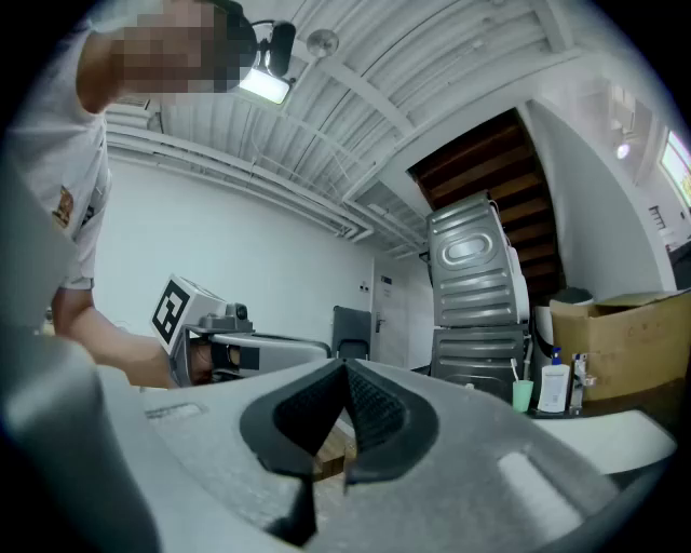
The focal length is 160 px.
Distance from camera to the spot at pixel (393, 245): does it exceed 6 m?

No

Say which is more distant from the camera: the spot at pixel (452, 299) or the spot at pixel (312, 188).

The spot at pixel (312, 188)

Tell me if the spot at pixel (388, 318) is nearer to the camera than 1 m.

No

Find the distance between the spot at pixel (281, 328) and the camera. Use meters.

Approximately 1.71 m

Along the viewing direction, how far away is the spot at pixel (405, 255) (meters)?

Approximately 3.22 m

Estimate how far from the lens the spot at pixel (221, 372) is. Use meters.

Approximately 0.11 m

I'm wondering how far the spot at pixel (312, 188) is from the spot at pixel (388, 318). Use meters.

Approximately 2.51 m

